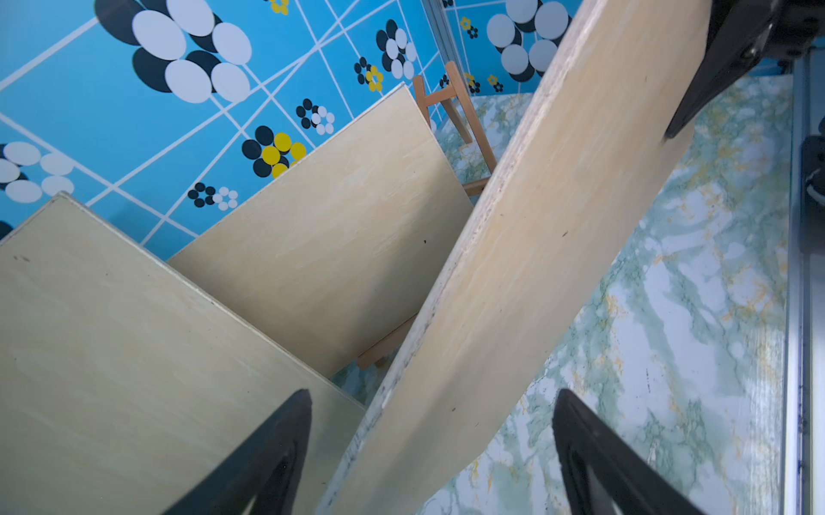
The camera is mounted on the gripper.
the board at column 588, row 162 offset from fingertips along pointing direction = 100 mm
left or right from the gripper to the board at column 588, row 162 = right
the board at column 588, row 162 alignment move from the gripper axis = right: 91 mm, up: 52 mm
